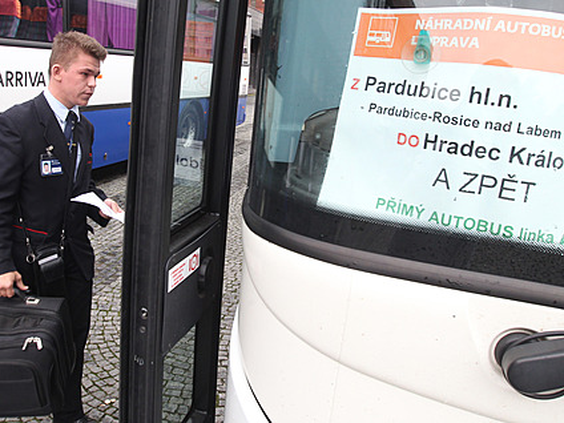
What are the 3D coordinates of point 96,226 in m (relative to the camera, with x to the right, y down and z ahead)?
(-2.10, 0.17, 6.28)

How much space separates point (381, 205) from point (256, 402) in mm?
704

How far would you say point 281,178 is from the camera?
148 centimetres

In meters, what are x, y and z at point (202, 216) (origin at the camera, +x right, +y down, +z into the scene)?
(-0.29, 0.02, 2.03)

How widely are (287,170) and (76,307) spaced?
169cm

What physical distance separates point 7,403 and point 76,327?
2.09 feet

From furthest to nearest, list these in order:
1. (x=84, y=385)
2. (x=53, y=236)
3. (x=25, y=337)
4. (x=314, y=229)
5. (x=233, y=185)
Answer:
(x=233, y=185) > (x=84, y=385) > (x=53, y=236) > (x=25, y=337) > (x=314, y=229)

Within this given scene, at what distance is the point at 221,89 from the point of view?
1.93 m

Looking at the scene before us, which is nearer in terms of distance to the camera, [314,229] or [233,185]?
[314,229]

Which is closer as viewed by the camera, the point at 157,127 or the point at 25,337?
the point at 157,127

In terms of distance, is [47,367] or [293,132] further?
[47,367]

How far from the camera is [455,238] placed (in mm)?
1209

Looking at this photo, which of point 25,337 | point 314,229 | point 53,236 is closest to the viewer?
point 314,229

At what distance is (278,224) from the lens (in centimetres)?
144

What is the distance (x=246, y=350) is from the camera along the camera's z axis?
166cm

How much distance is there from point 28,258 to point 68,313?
31cm

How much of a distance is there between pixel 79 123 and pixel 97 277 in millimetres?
2485

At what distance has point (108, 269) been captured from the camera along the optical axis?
16.3 ft

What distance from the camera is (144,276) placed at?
5.10 feet

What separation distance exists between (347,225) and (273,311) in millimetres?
322

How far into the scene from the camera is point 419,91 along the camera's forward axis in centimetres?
119

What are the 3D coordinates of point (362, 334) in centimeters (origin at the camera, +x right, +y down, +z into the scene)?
(18, 27, 125)

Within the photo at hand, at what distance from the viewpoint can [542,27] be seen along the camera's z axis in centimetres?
109
